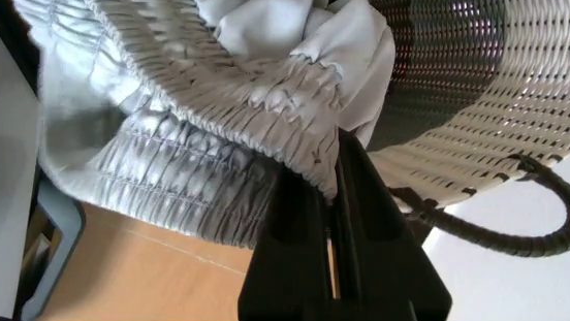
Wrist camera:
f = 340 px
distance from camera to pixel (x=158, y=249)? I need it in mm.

654 millimetres.

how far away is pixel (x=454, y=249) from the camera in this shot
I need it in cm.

79.0 centimetres.

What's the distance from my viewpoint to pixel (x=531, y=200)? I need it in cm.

68.5 centimetres.

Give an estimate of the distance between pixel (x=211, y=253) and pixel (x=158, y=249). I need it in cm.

10.2 centimetres.

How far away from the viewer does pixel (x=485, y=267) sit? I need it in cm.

71.7 centimetres.

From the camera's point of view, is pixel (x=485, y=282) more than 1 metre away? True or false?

False.

